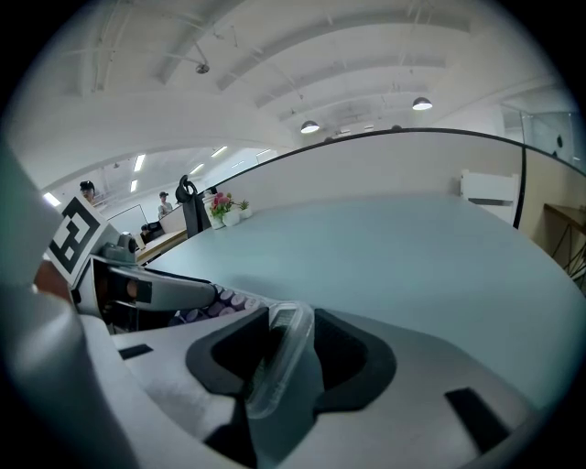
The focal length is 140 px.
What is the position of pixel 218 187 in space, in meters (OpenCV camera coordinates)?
(-0.507, -0.355, 0.846)

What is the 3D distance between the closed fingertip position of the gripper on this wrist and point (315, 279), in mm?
104

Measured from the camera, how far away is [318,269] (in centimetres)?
22.0

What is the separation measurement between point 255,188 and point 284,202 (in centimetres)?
19.0

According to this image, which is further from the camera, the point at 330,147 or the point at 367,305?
the point at 330,147

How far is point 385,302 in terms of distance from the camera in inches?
5.26

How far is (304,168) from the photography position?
58.0 centimetres

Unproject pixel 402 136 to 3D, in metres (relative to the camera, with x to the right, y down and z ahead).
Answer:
(0.411, -0.387, 0.362)

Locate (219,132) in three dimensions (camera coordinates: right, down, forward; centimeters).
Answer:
(-159.5, -233.0, 235.3)

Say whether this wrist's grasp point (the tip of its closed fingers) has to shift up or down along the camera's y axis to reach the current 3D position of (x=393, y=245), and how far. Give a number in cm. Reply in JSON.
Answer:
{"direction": "up", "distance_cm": 4.1}

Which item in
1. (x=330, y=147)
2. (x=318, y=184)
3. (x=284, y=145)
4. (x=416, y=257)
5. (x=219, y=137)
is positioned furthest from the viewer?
(x=284, y=145)

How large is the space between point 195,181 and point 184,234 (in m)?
5.73

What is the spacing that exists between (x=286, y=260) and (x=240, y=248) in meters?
0.17

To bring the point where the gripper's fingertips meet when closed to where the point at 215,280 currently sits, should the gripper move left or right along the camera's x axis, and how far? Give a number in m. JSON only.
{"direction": "left", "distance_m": 0.151}

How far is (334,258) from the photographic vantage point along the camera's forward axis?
0.766ft

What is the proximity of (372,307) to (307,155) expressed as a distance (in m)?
0.61

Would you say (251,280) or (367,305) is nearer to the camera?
(367,305)

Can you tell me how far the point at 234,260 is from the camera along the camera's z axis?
1.032 feet

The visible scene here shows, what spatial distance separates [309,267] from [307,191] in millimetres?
479

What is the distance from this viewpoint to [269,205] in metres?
0.75

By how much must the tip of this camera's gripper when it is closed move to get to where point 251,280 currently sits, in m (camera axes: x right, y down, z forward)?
(-0.067, 0.021, 0.129)

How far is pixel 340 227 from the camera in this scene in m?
0.33

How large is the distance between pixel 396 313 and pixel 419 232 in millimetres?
205

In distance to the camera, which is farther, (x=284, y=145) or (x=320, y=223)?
(x=284, y=145)

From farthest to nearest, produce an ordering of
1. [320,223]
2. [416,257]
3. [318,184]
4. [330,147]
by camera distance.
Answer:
[318,184]
[330,147]
[320,223]
[416,257]

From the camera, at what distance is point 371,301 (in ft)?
0.47

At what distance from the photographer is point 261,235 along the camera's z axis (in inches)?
16.20
